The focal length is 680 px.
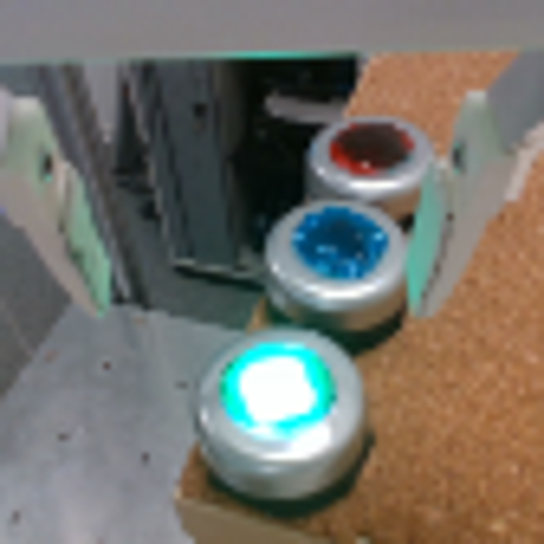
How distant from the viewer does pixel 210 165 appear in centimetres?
184.8

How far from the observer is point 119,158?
2264 mm

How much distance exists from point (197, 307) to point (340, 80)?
80.2cm

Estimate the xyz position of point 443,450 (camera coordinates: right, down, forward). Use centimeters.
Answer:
(6.7, 7.3, 28.1)

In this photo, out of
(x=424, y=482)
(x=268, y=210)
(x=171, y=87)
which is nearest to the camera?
(x=424, y=482)

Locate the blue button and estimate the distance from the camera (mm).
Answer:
(333,249), 305 mm

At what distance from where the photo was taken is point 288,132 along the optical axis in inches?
74.20

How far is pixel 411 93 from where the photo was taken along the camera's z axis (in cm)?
45.8

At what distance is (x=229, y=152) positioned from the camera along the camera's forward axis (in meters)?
1.825

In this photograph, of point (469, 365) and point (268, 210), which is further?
point (268, 210)

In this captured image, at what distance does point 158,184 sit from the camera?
192.4cm

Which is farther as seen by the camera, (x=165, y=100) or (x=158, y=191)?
(x=158, y=191)

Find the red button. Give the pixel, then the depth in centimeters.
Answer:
(365,158), 34.9 centimeters

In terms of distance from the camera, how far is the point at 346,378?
26.7 cm

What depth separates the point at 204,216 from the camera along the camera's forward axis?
1.997m

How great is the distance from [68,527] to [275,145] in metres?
1.374

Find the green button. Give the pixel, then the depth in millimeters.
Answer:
[275, 398], 259 millimeters

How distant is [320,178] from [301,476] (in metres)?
0.162

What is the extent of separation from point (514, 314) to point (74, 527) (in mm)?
575

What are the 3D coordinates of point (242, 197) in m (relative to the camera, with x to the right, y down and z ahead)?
(-0.105, -0.223, 2.003)
